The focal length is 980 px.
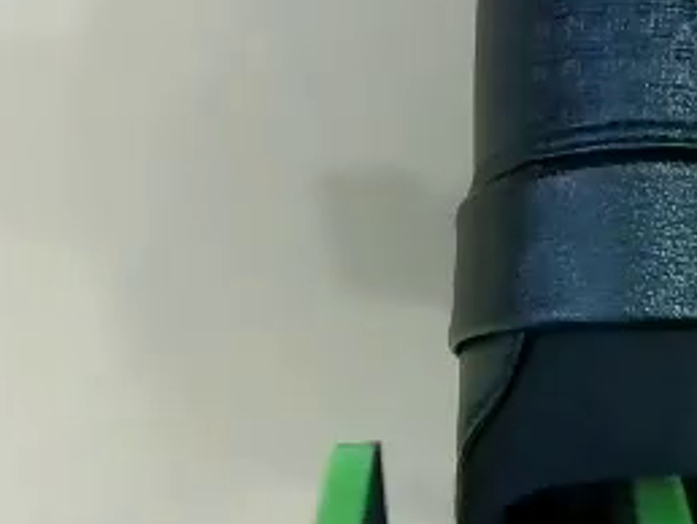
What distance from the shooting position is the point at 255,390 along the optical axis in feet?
0.820

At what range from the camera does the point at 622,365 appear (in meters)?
0.117

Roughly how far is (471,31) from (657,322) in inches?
3.81

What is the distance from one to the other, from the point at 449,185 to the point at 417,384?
2.16 inches

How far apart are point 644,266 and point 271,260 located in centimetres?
12.6

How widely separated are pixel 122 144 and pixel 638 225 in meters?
0.140

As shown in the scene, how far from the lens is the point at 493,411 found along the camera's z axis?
0.121 metres

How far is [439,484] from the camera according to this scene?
254 mm

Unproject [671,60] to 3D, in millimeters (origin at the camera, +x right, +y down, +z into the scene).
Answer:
(40, -25, 118)

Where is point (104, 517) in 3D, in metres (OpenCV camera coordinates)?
(-0.075, 0.077, 0.286)

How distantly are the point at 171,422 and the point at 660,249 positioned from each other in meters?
0.175

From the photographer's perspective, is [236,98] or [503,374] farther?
[236,98]

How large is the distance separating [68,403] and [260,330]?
0.217 feet

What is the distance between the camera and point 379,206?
8.57 inches

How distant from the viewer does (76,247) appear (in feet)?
0.786

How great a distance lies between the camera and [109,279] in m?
0.242

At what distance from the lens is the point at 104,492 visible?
28.1cm

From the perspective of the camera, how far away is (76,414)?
0.267 m

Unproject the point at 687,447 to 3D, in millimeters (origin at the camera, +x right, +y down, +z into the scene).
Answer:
(41, 23, 114)
